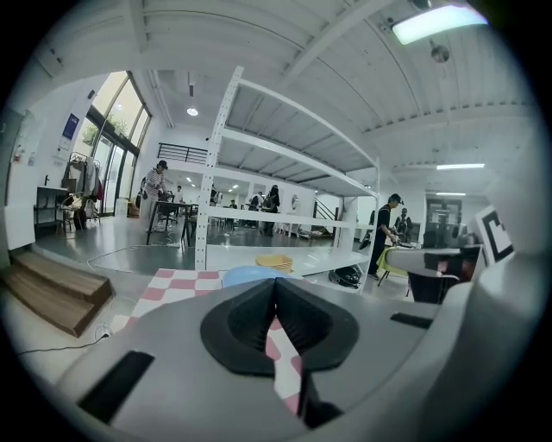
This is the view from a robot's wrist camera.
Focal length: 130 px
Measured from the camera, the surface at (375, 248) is 79.8 inches away.
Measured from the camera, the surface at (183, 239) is 89.0 inches away.
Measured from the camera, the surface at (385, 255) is 69.5 inches away.
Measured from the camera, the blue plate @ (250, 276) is 17.8 inches away.
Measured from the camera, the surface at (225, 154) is 36.3 inches away.
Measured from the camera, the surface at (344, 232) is 77.0 inches away.
